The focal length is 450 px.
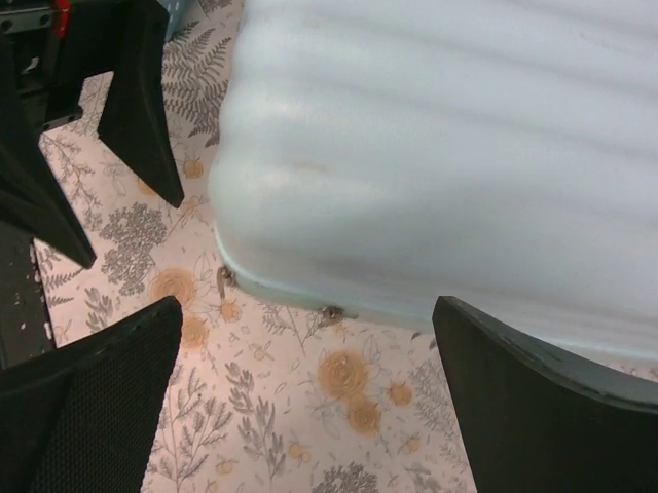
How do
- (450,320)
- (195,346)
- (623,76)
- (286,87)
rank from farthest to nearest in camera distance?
(195,346) → (623,76) → (286,87) → (450,320)

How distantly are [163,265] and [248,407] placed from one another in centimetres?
14.8

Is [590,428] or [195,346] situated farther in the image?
[195,346]

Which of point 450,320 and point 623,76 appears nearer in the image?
point 450,320

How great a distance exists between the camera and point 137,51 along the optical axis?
25.3 cm

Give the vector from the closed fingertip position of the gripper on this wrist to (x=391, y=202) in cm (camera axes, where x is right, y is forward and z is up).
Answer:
(3.1, 2.4, 3.7)

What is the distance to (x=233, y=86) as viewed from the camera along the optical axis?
0.602 feet

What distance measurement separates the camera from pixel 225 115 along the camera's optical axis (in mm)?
182

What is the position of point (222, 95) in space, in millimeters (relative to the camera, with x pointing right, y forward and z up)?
(-105, 434, 149)

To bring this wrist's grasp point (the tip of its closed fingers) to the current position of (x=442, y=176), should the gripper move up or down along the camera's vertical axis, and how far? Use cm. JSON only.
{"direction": "up", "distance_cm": 4.8}

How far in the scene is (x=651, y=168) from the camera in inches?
7.58

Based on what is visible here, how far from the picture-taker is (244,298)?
403 millimetres

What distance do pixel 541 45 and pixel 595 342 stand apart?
13.7 cm

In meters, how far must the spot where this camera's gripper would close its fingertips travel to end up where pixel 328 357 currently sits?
0.267

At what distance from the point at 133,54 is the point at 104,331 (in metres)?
0.209

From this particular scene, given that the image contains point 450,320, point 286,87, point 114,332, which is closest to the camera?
point 114,332

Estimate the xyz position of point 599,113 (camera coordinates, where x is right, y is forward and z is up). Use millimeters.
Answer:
(116, 194, 57)

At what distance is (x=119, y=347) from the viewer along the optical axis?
0.100 metres

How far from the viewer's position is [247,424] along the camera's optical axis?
385 millimetres

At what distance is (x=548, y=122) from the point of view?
0.189 meters

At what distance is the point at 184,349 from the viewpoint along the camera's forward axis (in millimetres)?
388

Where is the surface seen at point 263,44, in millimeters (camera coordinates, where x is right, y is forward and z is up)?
(-27, 181, 83)

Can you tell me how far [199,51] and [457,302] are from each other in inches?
15.96

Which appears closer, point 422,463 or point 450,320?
point 450,320

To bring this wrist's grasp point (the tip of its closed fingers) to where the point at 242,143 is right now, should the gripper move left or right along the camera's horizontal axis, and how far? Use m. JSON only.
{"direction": "left", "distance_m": 0.028}

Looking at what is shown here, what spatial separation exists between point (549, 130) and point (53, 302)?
1.309 feet

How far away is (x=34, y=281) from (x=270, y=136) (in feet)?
1.071
